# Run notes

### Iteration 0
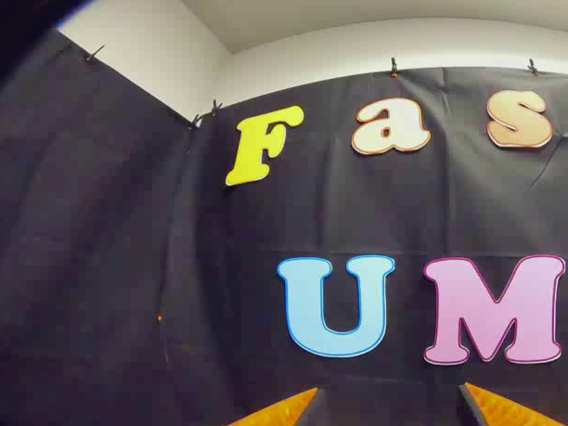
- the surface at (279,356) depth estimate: 82 cm
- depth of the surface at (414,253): 68 cm
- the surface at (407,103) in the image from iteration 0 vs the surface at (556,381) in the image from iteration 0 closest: the surface at (556,381) in the image from iteration 0
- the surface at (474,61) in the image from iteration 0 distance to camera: 76 cm

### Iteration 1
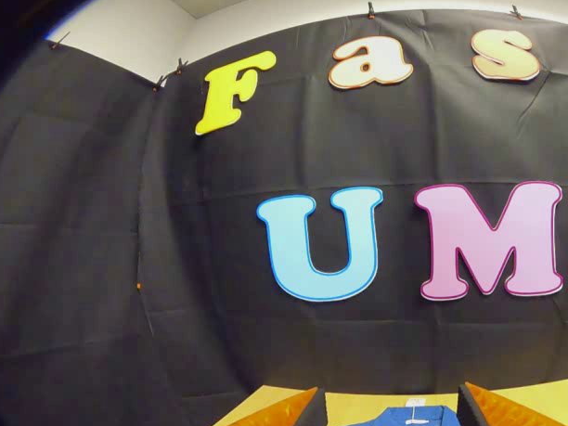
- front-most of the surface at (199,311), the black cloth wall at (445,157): the black cloth wall at (445,157)
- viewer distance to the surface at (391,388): 65 cm
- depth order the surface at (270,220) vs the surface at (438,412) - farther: the surface at (270,220)

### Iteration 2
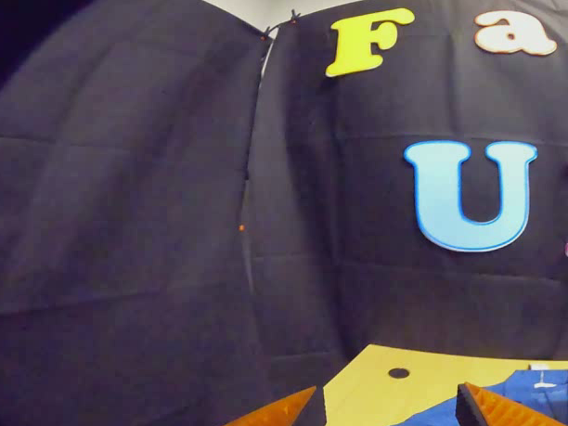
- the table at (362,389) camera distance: 54 cm
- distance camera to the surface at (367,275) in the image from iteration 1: 69 cm

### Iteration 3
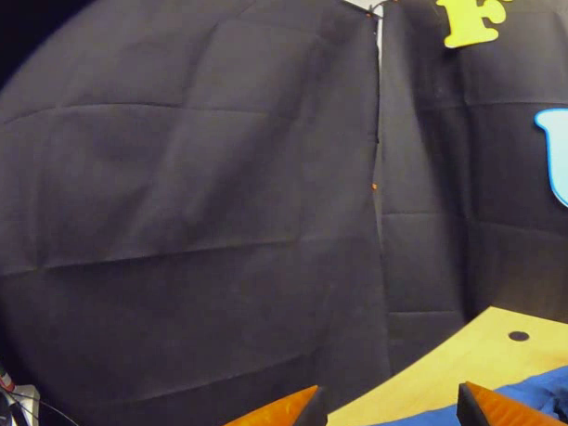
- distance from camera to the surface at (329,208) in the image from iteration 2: 87 cm
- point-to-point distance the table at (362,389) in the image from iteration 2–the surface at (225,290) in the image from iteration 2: 52 cm

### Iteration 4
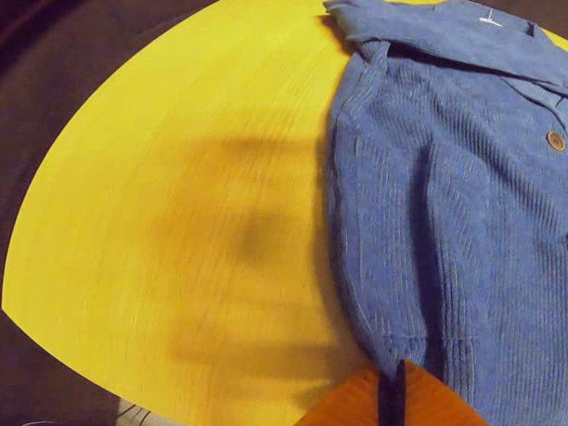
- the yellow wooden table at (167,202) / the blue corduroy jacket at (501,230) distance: 23 cm
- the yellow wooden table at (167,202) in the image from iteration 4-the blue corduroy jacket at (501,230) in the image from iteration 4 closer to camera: the blue corduroy jacket

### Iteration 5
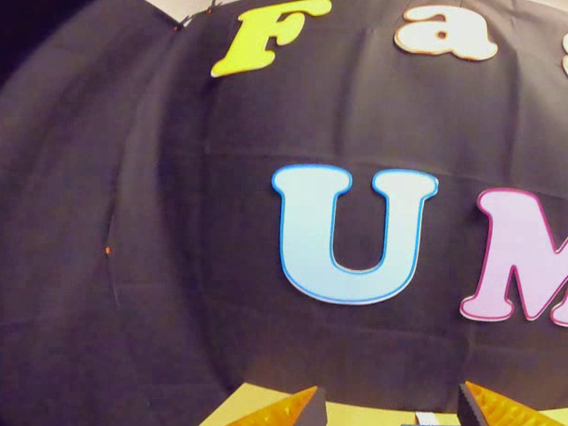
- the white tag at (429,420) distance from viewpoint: 46 cm
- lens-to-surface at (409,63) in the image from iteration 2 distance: 71 cm
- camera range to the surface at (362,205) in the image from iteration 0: 79 cm
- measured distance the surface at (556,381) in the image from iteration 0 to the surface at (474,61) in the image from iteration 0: 116 cm
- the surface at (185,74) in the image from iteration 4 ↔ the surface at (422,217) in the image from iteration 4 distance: 30 cm
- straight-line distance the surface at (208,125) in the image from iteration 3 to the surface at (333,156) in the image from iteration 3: 39 cm
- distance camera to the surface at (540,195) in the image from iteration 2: 50 cm
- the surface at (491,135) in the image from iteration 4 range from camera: 19 cm
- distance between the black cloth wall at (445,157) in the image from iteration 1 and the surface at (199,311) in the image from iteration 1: 93 cm
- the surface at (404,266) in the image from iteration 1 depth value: 65 cm
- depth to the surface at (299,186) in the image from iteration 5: 63 cm
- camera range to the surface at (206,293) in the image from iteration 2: 84 cm
